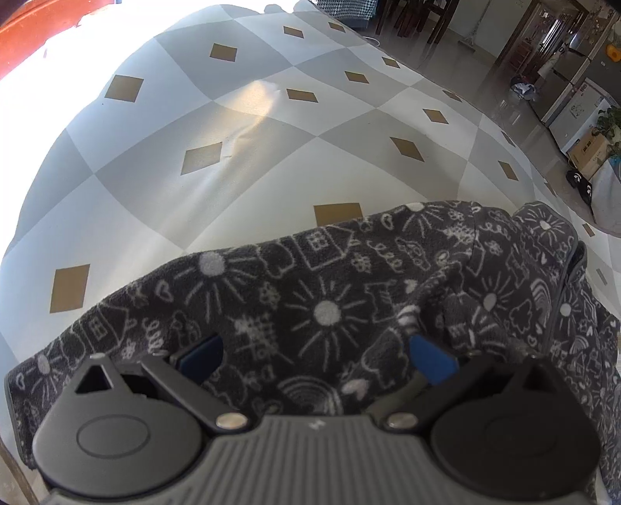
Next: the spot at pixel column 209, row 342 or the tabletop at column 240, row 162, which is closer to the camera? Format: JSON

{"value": "spot at pixel column 209, row 342"}

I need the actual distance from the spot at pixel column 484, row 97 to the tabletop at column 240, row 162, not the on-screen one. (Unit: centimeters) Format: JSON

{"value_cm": 236.2}

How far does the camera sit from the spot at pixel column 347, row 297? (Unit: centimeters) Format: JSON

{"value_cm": 18.1}

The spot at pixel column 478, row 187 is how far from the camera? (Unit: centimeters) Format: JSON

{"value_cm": 36.3}

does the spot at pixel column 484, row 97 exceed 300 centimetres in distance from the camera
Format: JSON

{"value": false}

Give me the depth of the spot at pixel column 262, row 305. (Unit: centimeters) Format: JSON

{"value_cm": 16.7}

